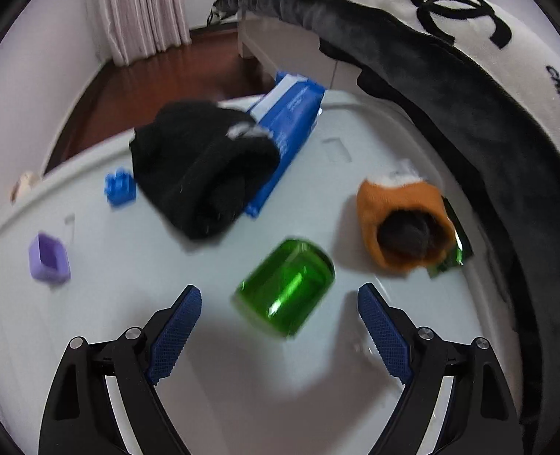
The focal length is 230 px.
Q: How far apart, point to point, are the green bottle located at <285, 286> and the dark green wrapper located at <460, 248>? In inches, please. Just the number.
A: 4.6
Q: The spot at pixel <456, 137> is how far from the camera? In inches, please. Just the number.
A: 4.8
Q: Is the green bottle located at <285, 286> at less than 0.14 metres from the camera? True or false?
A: true
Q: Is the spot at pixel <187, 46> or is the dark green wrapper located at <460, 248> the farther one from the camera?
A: spot at pixel <187, 46>
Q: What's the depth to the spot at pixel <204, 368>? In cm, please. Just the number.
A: 10.1
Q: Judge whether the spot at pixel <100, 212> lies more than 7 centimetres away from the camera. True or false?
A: true
